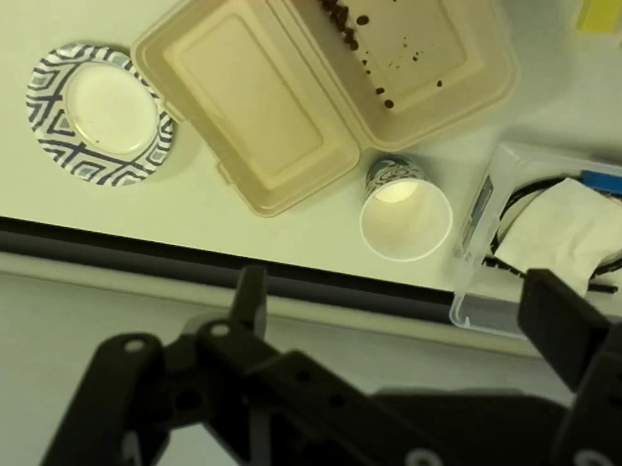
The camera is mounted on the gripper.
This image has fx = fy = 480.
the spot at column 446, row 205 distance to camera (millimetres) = 448
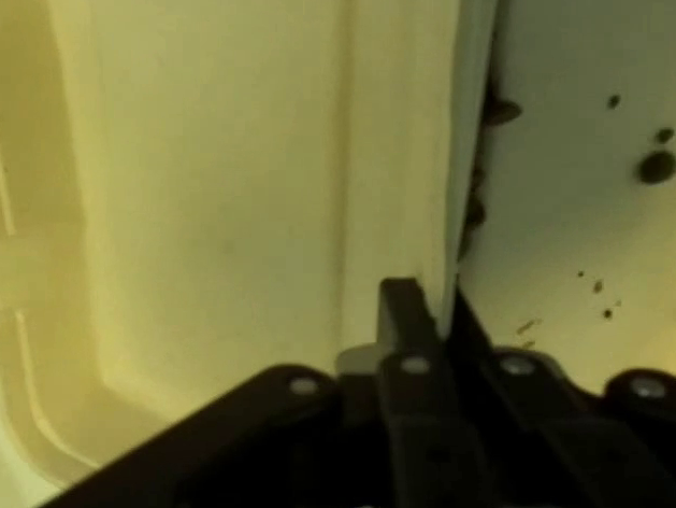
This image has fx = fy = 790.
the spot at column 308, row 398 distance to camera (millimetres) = 116
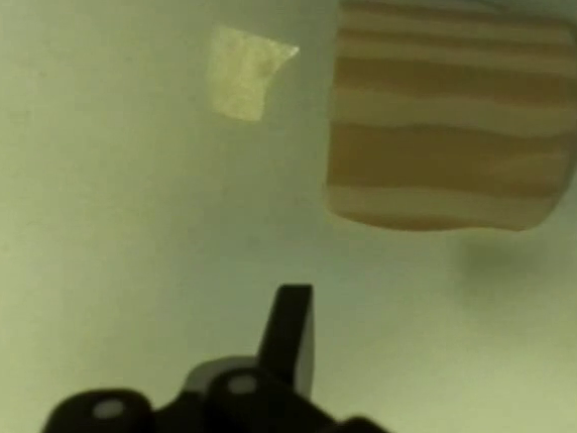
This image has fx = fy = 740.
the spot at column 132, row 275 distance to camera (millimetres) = 220
